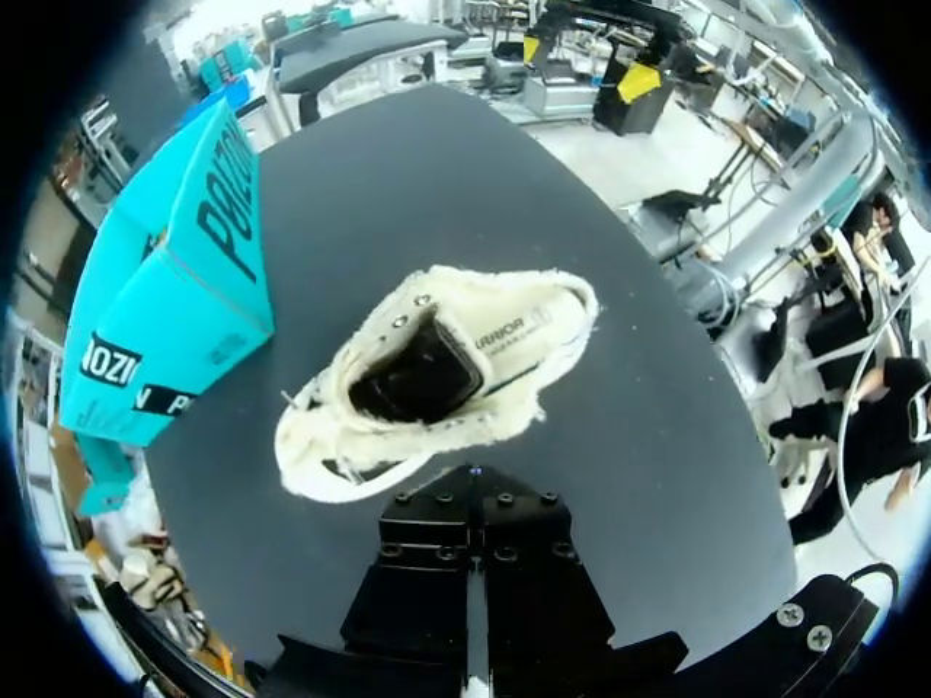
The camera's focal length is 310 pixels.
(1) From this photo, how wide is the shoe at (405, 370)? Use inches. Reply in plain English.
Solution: Maybe 3.5 in.
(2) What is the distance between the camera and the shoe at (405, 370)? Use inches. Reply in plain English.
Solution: Approximately 6.6 in.
